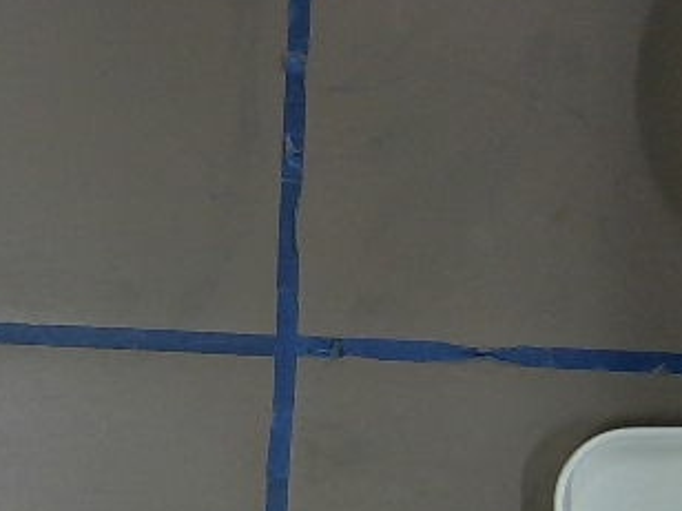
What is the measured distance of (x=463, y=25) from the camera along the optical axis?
49.5 centimetres

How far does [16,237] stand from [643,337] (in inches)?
11.67

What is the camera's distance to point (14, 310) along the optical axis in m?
0.467

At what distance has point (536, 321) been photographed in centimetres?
49.2

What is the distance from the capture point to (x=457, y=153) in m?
0.492

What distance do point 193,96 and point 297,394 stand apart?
0.481 ft

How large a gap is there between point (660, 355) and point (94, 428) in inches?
10.55

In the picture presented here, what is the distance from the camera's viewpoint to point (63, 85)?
475mm

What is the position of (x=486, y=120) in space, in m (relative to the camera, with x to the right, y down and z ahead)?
(0.066, -0.062, 0.494)

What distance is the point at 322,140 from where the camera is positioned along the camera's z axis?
1.593 feet

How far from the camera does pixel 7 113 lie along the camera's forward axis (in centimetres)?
47.2

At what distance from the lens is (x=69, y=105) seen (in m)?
0.475

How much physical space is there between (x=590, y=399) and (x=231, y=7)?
24.7 cm

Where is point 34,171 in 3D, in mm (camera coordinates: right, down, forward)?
(-142, -39, 472)

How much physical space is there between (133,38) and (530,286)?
0.216 meters

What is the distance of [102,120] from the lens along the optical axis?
476 millimetres

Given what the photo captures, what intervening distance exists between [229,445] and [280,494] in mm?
33

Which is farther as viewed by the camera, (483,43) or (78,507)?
(483,43)

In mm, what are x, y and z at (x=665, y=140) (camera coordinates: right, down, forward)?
(149, -52, 502)
